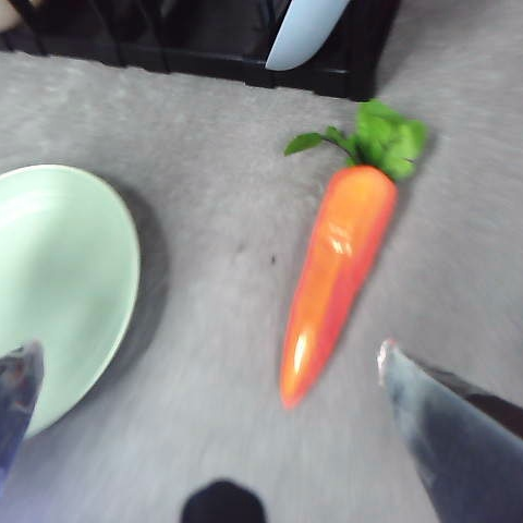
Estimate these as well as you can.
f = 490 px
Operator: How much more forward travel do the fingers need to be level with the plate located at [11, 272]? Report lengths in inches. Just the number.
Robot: 9.1
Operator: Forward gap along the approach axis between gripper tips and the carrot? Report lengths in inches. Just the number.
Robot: 5.3
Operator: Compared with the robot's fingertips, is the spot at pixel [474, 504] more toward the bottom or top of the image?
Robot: bottom
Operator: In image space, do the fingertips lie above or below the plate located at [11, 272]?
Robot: below
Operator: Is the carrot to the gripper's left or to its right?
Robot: right
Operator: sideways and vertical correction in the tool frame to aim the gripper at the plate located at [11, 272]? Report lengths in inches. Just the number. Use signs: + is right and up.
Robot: (-6.1, -2.9)
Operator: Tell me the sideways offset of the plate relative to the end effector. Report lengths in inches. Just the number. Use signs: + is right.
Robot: -6.1
